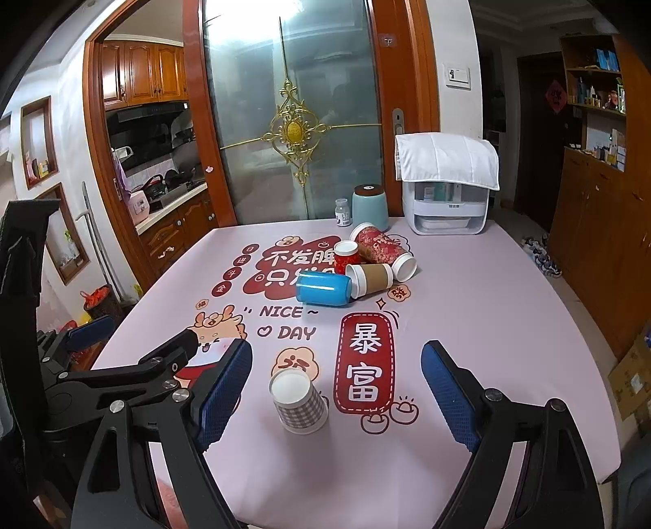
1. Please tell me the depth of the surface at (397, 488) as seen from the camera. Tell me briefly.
Somewhere near 22.4 centimeters.
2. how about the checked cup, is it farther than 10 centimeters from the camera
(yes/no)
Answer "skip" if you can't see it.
yes
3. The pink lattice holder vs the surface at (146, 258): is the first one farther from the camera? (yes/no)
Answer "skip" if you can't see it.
skip
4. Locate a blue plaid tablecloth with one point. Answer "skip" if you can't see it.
skip
